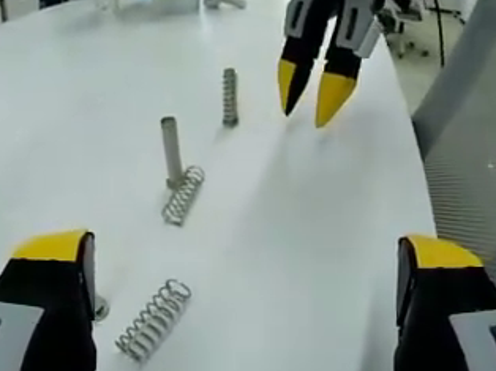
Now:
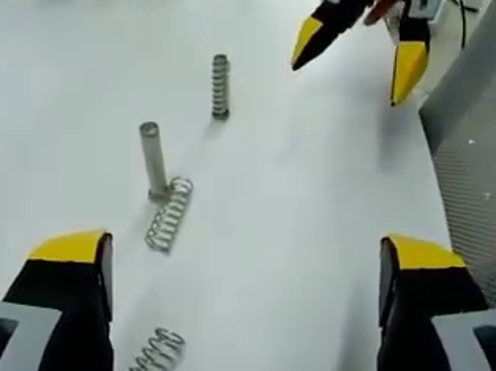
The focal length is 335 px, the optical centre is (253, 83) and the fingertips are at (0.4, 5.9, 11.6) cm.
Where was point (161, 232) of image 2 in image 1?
[176, 210]
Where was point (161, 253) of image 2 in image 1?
[175, 226]
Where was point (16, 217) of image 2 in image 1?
[29, 216]
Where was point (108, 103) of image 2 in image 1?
[123, 117]
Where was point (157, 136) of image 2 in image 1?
[174, 129]
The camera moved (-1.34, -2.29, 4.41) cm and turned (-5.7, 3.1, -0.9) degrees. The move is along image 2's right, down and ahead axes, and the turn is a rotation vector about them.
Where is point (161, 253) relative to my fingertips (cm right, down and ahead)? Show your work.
In image 1: (175, 226)
Lens distortion: too large to triangulate
Depth by eye ≈ 17.2 cm
Right of the camera ≈ -5.3 cm
Down from the camera ≈ 9.9 cm
Offset = (right, down, depth) - fingertips = (-5.3, 9.9, 17.2) - (0.4, 5.9, 11.6) = (-5.7, 4.0, 5.6) cm
Would closing now pinch that exact spot? no
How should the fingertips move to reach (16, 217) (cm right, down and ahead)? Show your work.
In image 1: (29, 216)
Lens distortion: too large to triangulate
Depth by eye ≈ 17.5 cm
Right of the camera ≈ -16.4 cm
Down from the camera ≈ 9.2 cm
Offset = (right, down, depth) - fingertips = (-16.4, 9.2, 17.5) - (0.4, 5.9, 11.6) = (-16.8, 3.3, 5.9) cm
Would closing now pinch that exact spot? no
